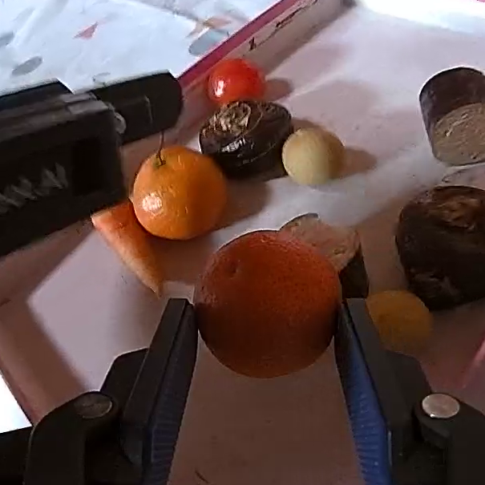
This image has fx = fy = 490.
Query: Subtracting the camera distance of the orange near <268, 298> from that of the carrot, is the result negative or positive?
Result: positive
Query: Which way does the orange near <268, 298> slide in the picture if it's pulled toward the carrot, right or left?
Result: left
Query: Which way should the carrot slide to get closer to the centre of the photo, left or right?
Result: right
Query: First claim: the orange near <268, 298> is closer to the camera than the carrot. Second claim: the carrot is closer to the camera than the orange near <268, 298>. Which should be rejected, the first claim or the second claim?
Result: the second claim
